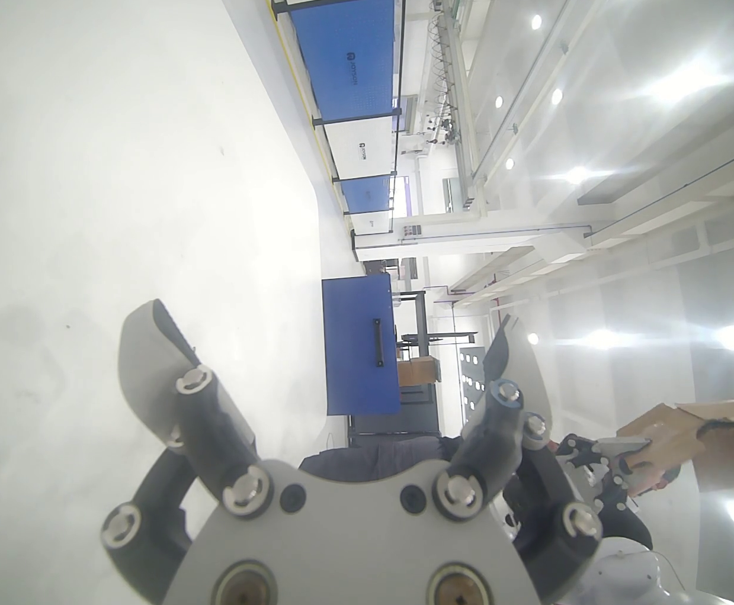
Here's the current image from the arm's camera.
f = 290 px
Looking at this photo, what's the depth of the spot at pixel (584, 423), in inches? 213.1 inches.
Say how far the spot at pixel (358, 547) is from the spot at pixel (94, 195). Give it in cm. 20.5 centimeters.
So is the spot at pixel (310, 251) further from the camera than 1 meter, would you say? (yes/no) No.
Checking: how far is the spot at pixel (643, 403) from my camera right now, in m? 4.664 meters.
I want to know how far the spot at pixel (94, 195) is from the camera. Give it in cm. 14.3 centimeters.
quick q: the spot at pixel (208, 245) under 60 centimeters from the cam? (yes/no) Yes.
